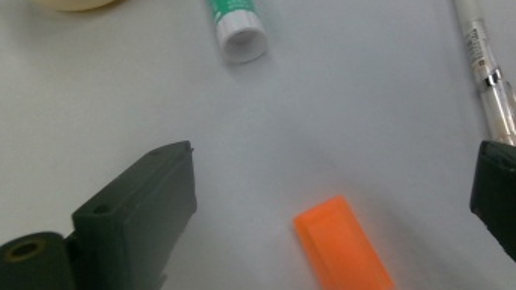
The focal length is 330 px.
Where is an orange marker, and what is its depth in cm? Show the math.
Pixel: (347, 260)
Edges: (318, 280), (376, 253)
Span in the image = √((376 - 318)² + (280 - 253)²) = 64 px
Physical span ≈ 2.4 cm
Depth = focal length · physical span / span in the image = 330 · 2.4 / 64 = 12.4 cm
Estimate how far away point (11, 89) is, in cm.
19.3
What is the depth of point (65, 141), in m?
0.175
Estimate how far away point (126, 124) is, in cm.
17.6
